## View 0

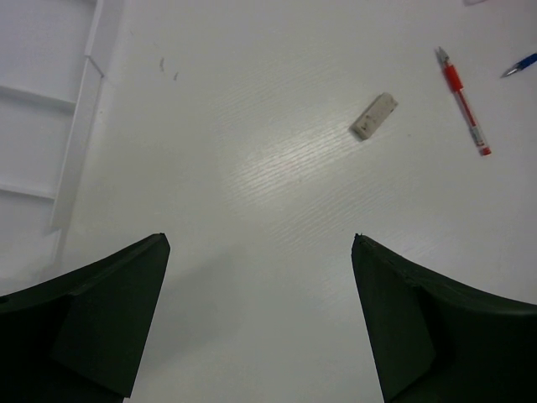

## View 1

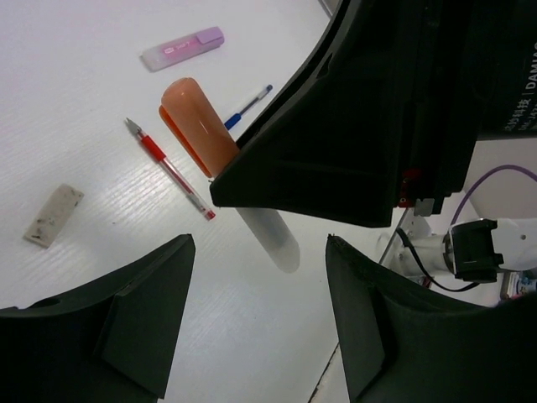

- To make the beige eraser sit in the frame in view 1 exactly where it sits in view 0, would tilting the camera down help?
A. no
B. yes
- B
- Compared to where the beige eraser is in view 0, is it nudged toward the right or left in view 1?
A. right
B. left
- B
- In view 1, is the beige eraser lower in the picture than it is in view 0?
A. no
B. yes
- B
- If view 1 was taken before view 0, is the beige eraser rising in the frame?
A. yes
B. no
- A
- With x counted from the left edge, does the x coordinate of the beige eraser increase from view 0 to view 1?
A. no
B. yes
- A
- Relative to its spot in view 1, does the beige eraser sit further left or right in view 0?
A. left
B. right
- B
